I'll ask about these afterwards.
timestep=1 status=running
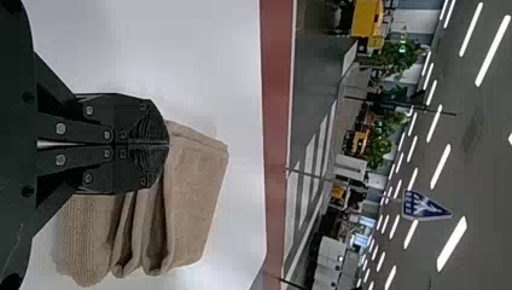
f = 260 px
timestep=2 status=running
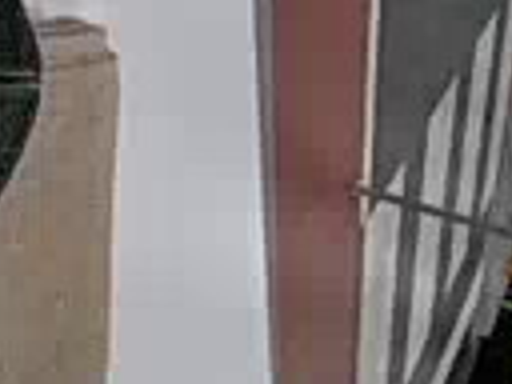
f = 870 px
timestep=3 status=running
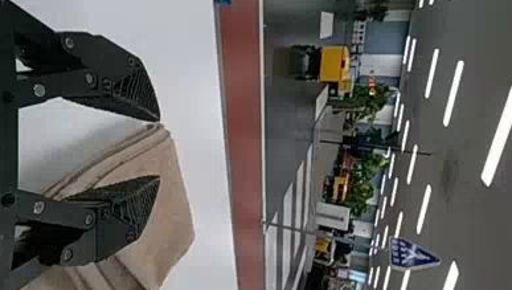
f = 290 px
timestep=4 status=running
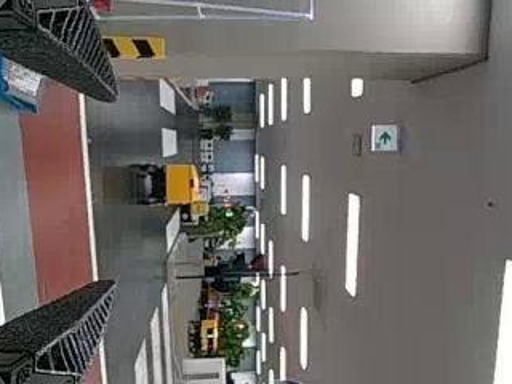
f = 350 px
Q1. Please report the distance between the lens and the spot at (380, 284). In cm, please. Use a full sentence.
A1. Looking through the camera, the spot at (380, 284) is about 361 cm away.

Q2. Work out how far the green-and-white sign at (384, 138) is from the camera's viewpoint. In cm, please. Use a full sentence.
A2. The estimated depth of the green-and-white sign at (384, 138) from the camera is 306 cm.

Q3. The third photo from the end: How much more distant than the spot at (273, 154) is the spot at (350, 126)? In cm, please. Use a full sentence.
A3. The depth of the spot at (350, 126) minus the depth of the spot at (273, 154) comes out to 68 cm.

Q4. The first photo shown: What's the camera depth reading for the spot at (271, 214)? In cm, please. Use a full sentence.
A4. The camera is separated from the spot at (271, 214) by 383 cm.

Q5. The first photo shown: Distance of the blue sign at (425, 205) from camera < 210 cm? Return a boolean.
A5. False

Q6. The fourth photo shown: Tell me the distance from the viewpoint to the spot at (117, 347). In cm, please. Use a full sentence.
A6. The spot at (117, 347) has a depth from the camera of 359 cm.

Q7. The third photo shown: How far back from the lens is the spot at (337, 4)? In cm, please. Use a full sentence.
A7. The image puts the spot at (337, 4) at a depth of 853 cm.

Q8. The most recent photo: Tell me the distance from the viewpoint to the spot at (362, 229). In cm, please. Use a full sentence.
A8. The spot at (362, 229) is at a depth of 406 cm.

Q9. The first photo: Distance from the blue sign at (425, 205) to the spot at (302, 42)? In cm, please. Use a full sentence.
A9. The distance separating the spot at (302, 42) and the blue sign at (425, 205) is roughly 246 cm.

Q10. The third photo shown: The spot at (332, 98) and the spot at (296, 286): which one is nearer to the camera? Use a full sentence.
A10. Of the spot at (332, 98) and the spot at (296, 286), nearest the camera position is the spot at (296, 286).

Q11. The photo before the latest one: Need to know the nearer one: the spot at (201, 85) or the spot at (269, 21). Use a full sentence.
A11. Checking the spot at (201, 85) against the spot at (269, 21), the one with less depth is the spot at (201, 85).

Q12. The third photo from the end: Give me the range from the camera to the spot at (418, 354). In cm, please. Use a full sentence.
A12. The spot at (418, 354) sits 636 cm from the camera.

